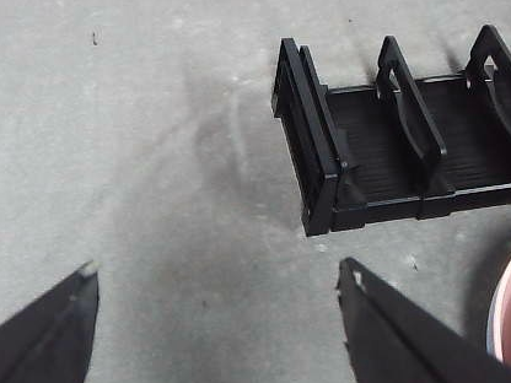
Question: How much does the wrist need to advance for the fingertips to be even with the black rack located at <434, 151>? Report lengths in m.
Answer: 0.228 metres

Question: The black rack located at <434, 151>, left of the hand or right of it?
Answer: right

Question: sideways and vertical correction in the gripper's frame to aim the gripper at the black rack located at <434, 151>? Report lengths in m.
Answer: 0.135 metres right, 0.058 metres down

